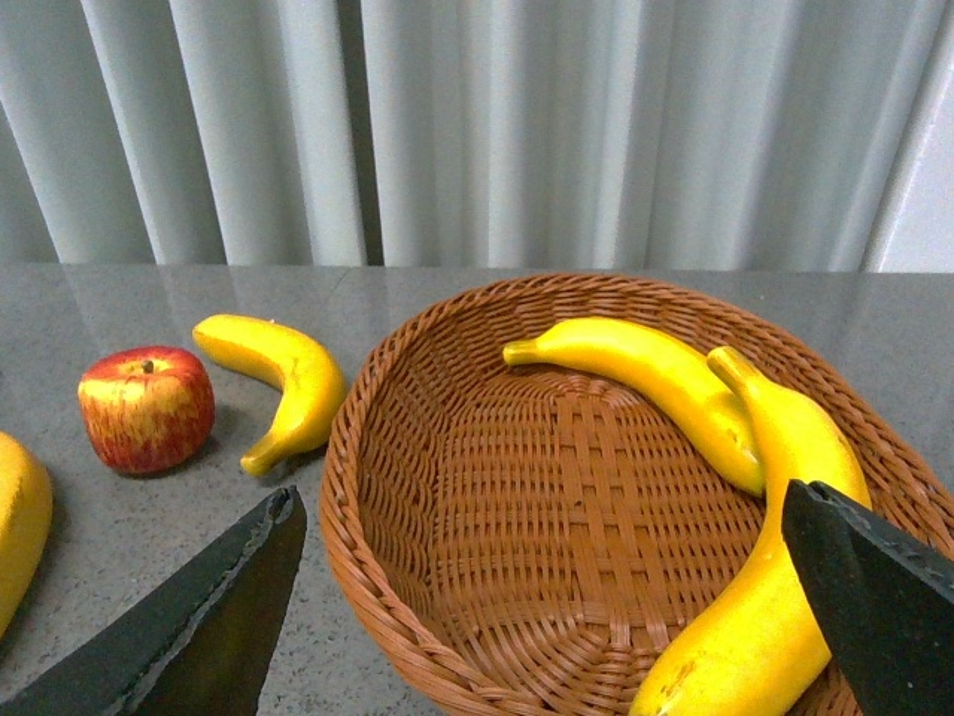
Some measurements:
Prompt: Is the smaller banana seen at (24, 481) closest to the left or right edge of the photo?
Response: left

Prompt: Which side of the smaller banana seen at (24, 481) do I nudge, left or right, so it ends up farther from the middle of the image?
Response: right

